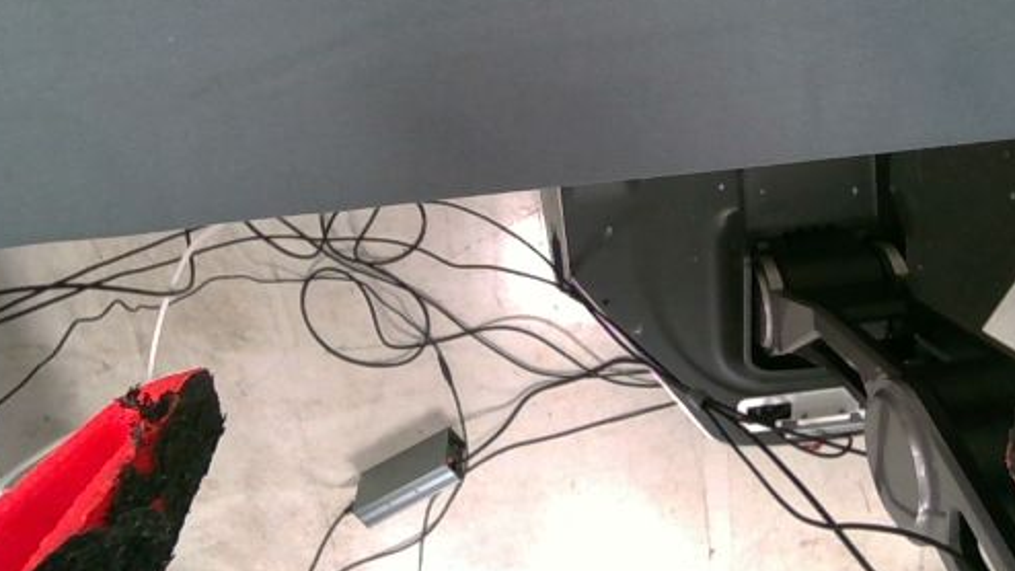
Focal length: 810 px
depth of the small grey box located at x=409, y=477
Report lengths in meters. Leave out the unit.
1.359
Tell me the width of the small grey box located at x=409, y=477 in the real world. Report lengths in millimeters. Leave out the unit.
91
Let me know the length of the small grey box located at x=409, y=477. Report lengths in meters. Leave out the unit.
0.217
